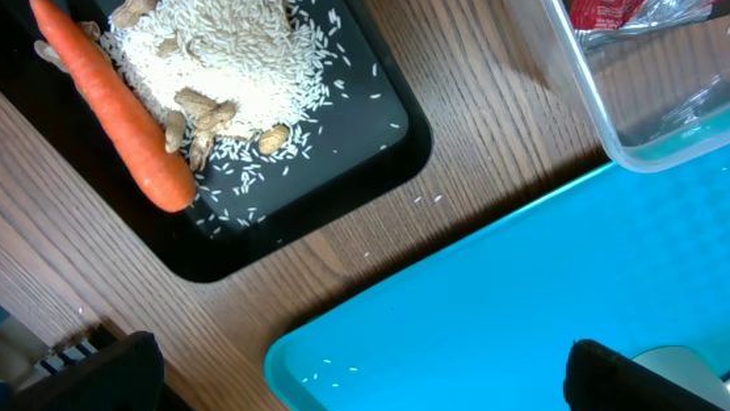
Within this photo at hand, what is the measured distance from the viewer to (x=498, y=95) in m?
0.262

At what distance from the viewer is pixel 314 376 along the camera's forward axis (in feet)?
1.202

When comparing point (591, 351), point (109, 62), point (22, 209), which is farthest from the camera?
point (22, 209)

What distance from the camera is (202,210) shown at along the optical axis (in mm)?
297

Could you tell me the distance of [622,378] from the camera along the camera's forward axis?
7.6 cm

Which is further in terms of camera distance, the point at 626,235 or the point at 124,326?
the point at 124,326

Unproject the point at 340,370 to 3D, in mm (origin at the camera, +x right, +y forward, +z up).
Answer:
(-21, 363, -141)

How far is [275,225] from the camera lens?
0.294 metres

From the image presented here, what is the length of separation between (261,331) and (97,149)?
18.2cm

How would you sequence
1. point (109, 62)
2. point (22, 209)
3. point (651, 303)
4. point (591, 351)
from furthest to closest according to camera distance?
point (651, 303), point (22, 209), point (109, 62), point (591, 351)

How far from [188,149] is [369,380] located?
240 millimetres

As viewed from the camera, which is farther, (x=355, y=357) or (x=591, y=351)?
(x=355, y=357)

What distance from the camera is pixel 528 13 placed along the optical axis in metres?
0.229

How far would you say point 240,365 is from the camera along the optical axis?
367 millimetres

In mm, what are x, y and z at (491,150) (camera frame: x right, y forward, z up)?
(83, 278, 36)

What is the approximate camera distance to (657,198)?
289mm

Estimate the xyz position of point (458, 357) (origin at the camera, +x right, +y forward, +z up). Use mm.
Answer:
(78, 355, -127)

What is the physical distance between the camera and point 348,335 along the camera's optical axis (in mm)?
346

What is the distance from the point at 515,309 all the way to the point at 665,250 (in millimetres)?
114

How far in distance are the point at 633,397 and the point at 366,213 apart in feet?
0.763

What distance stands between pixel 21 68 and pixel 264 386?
296 mm

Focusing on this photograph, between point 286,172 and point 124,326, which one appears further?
point 124,326

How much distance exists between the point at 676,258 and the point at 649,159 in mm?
181
